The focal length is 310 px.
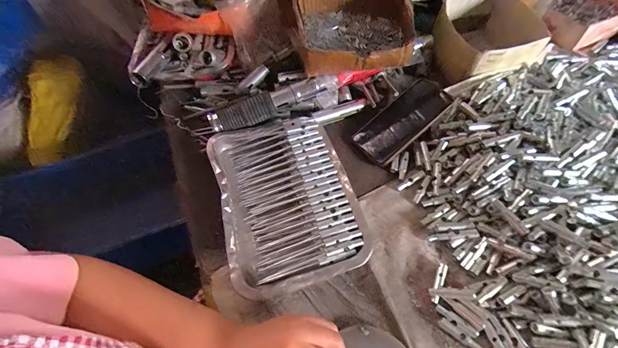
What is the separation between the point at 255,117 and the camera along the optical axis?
509mm

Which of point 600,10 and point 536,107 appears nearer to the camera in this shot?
point 536,107

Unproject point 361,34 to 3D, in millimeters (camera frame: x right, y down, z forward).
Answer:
(89, -238, 533)

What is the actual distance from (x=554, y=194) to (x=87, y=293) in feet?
1.82

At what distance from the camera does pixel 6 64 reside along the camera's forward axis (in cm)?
81.6

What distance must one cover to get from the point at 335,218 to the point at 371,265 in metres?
0.08

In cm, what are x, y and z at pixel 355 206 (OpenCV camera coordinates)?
(6.6, 4.6, 44.1)

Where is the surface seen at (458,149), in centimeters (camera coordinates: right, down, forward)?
(23.0, -3.7, 48.0)

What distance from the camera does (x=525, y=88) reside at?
497 mm

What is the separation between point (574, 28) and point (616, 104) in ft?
0.63

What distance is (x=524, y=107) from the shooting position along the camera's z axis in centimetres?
46.3

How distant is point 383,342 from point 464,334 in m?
0.10

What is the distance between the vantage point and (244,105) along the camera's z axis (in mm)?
507

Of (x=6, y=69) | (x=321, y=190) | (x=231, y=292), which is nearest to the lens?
(x=231, y=292)

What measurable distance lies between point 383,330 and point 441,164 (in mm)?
252

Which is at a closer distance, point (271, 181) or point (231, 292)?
point (231, 292)

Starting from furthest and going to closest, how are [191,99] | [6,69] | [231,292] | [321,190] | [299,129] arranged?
[6,69] → [191,99] → [299,129] → [321,190] → [231,292]

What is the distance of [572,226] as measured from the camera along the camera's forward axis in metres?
0.39

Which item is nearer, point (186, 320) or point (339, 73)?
point (186, 320)

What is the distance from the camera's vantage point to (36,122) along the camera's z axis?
89.1 cm

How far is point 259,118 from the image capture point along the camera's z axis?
50.8 cm

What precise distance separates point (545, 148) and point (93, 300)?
1.926 feet

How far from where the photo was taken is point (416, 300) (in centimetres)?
39.1
